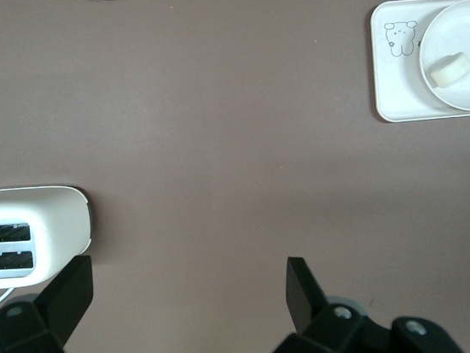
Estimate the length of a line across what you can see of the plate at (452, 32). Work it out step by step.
Physical span ≈ 18.2 cm
Edge pixels: (449, 6), (449, 105)
Span in pixels = 105 − 6 = 99 px
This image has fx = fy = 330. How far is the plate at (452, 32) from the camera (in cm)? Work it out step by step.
Depth = focal length × physical span / span in pixels = 330 × 18.2 / 99 = 60.7 cm
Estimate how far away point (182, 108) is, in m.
0.629
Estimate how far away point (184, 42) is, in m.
0.625
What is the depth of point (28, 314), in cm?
10.3
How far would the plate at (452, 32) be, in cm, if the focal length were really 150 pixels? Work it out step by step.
Depth = focal length × physical span / span in pixels = 150 × 18.2 / 99 = 27.6 cm
